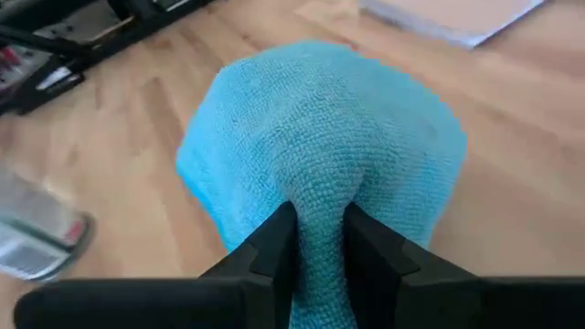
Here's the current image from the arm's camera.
Operator: How far do the fingertips need to slide left or right to match up with the cloth at (x=319, y=215)?
Robot: 0.2 cm left.
